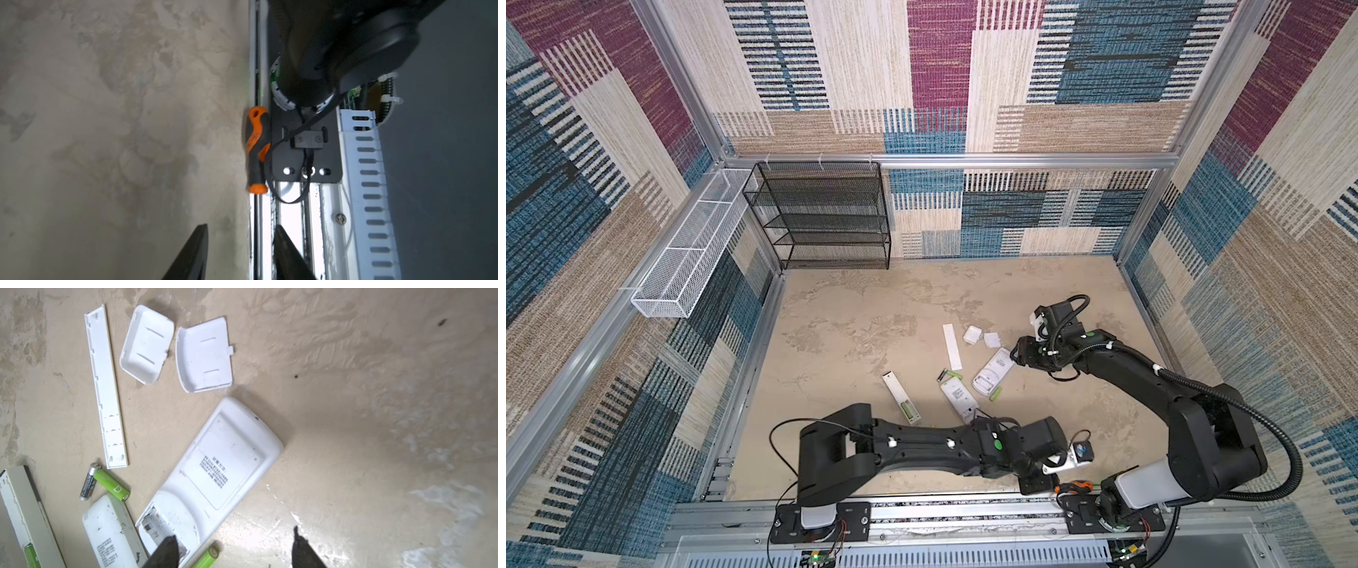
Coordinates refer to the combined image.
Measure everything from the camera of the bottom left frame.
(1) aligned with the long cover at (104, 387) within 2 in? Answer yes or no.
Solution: no
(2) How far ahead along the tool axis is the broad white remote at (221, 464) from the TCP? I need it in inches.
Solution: 2.7
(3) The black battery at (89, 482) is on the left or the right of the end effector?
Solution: left
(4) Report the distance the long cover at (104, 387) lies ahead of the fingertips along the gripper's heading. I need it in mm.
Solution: 155
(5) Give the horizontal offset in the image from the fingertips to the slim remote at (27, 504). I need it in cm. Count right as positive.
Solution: -25.3
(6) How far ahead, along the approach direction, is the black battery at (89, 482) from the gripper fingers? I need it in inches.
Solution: 4.8
